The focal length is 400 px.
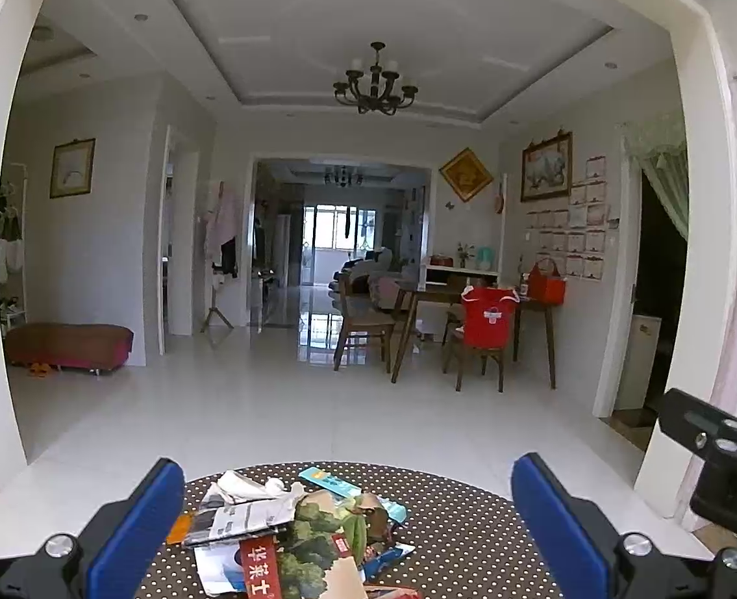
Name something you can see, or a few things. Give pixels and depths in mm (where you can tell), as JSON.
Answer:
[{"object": "low red bench", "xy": [70, 345], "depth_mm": 2568}, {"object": "teal wrapper", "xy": [326, 483]}]

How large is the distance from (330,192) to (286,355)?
2648 mm

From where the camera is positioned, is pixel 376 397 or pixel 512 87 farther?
pixel 512 87

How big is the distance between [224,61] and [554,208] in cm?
342.1

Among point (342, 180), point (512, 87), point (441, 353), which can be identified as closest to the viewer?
point (512, 87)

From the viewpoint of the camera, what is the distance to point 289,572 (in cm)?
25.7

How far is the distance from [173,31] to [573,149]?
3.492 m

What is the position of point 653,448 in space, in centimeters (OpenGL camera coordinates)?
(145.9, -68.9, -154.9)

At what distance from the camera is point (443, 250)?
4898 mm

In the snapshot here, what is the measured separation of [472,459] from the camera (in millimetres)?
1957

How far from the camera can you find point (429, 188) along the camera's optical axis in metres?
4.848

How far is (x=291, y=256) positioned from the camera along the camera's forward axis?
5.367 metres

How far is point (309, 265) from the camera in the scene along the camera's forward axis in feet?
17.415

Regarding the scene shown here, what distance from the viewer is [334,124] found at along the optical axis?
4575 mm

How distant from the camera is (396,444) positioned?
2.079 meters

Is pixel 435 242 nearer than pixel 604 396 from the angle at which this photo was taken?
No

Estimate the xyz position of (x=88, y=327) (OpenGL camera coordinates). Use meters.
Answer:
(-2.285, -0.158, -2.715)

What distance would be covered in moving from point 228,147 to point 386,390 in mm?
3512
